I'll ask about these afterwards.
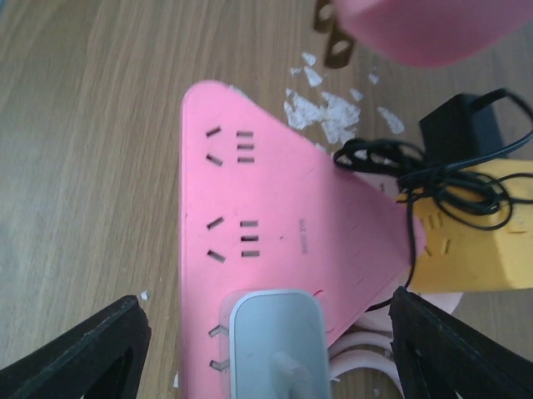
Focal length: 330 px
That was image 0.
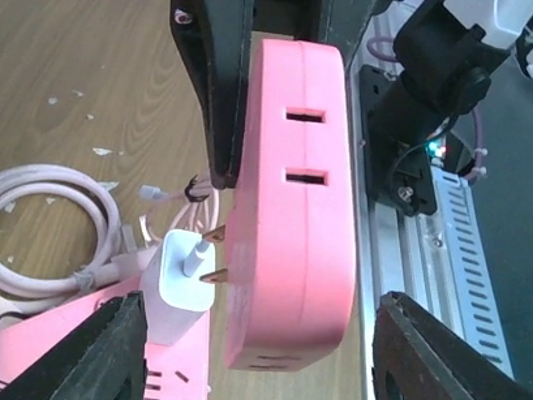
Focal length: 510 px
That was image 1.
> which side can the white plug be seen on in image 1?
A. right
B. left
B.
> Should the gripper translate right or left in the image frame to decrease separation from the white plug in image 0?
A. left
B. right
B.
